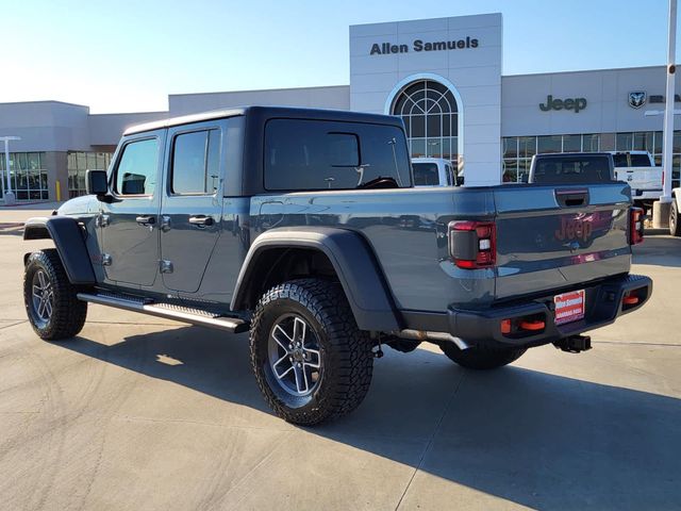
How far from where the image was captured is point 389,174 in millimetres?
5250

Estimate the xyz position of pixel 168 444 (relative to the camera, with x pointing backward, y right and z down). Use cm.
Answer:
(-375, -102, 112)

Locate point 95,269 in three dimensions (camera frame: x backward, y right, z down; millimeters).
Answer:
(-5777, -2240, 131)

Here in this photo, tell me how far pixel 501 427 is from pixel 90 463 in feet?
7.94

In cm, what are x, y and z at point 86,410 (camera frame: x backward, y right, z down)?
(-431, -173, 106)

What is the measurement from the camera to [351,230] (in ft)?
11.9

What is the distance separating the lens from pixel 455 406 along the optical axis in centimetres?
430

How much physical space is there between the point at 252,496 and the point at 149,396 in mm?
1765

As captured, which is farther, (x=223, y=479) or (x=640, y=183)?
(x=640, y=183)

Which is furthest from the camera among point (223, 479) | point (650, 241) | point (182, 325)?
point (650, 241)

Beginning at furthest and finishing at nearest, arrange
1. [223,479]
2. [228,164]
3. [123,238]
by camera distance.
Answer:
1. [123,238]
2. [228,164]
3. [223,479]

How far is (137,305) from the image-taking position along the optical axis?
16.7ft

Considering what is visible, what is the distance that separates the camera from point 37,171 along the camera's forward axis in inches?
1750

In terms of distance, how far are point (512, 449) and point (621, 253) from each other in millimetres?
1480

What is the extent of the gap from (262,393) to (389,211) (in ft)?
5.20

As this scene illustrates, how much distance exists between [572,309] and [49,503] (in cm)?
297

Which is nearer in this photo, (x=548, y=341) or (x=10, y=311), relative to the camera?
(x=548, y=341)

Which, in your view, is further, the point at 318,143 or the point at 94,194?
the point at 94,194

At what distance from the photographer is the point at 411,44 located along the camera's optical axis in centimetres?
3338

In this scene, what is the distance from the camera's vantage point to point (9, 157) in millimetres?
44156

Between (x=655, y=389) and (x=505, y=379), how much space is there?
1.04 m

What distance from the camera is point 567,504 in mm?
2980

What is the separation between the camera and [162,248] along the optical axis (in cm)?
490
